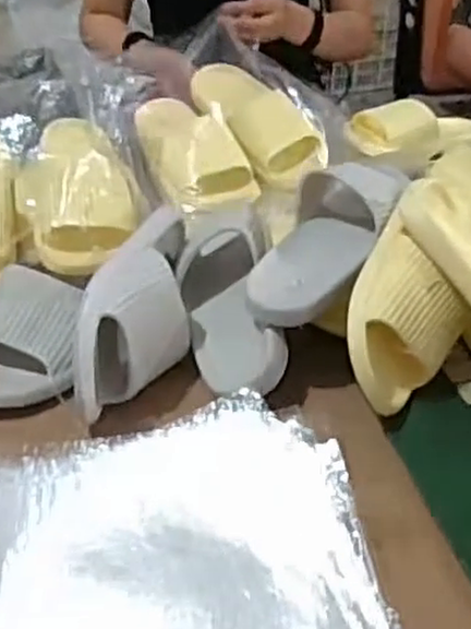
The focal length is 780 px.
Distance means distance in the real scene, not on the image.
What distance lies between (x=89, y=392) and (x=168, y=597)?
19.7 centimetres

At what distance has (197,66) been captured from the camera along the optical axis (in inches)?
46.77

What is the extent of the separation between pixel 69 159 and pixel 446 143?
48.1 centimetres

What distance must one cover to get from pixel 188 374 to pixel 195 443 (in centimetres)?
15.2

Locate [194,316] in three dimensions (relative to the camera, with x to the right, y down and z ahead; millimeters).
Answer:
(-40, 2, 811)

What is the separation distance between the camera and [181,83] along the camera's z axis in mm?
1189

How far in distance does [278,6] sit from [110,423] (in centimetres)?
76.6

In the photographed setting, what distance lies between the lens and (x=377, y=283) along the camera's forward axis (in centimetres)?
69.9

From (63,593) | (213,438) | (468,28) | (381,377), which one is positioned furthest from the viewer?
(468,28)

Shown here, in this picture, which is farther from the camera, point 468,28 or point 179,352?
point 468,28

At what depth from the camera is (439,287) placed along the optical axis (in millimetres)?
702

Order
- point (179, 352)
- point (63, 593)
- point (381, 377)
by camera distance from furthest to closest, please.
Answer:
point (179, 352) → point (381, 377) → point (63, 593)

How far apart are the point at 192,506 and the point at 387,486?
17.8cm

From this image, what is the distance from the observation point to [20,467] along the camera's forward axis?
61.7 cm

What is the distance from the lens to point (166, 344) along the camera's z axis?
74.0 centimetres

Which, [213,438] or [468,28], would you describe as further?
[468,28]

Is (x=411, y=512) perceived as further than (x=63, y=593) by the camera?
Yes

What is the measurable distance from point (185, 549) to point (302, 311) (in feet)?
0.868

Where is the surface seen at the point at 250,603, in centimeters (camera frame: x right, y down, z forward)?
(1.1, 19.2, 52.2)

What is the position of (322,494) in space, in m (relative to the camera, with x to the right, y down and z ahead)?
(0.064, 0.132, 0.573)

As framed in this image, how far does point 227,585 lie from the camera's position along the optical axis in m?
0.534

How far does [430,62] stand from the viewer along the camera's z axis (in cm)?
185.0

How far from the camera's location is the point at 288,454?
60.1cm
